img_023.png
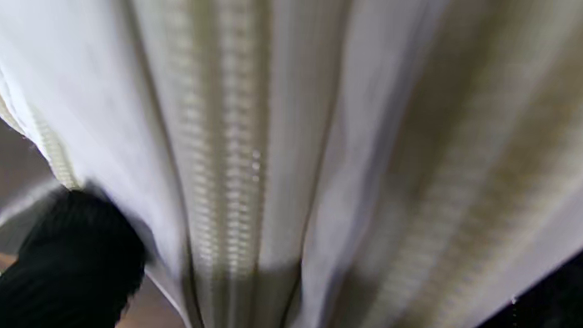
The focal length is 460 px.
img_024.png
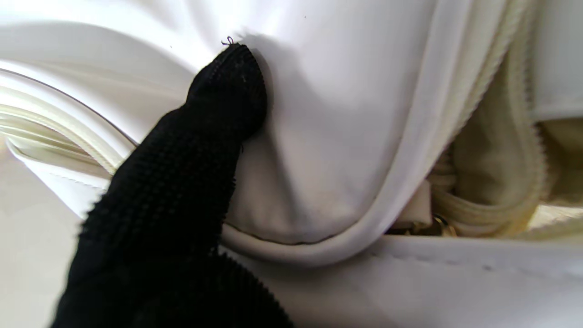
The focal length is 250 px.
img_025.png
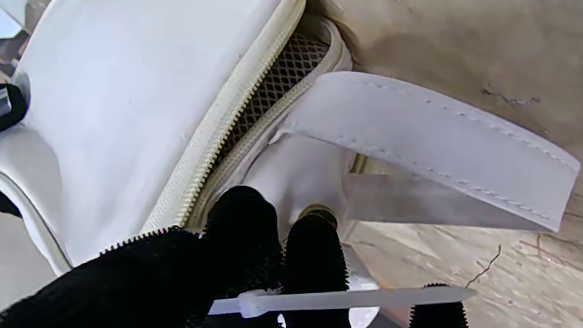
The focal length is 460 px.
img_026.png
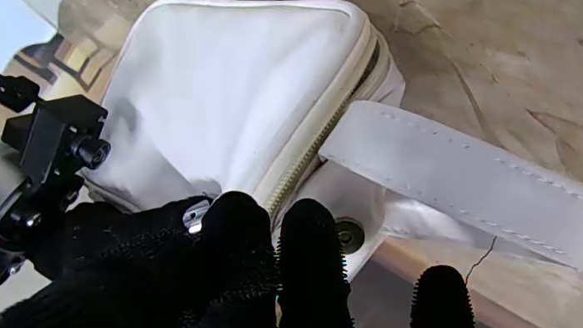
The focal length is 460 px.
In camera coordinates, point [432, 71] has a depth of 214 millimeters.
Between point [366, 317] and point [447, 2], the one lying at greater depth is point [366, 317].
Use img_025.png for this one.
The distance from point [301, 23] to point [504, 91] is 83 millimeters.
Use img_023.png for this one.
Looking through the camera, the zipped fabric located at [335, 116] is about 57 millimeters away.
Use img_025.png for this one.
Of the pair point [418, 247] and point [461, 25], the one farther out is point [418, 247].
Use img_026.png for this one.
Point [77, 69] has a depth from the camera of 1014 millimeters.
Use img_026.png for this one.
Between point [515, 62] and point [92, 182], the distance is 243 millimeters.
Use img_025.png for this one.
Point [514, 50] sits 122 millimeters from the camera.
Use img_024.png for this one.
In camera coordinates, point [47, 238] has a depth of 531 millimeters.
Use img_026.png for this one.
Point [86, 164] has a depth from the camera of 273 millimeters.
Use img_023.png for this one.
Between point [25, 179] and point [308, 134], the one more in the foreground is point [308, 134].
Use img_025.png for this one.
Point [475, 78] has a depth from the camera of 142 millimeters.
